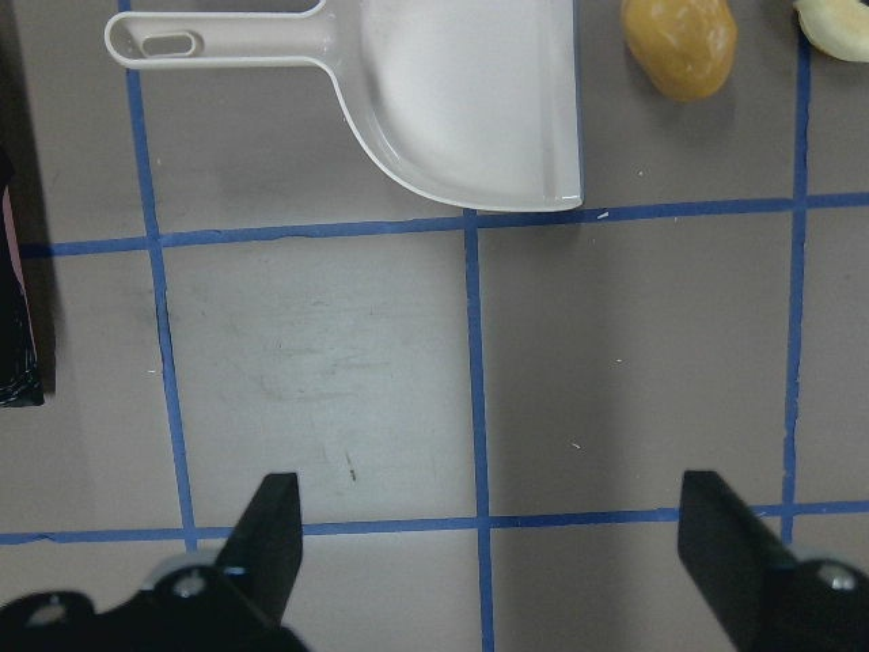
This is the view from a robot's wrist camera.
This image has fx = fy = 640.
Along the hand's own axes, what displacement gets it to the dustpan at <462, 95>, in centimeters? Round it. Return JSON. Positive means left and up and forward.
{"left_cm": 1, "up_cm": 14, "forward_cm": 33}

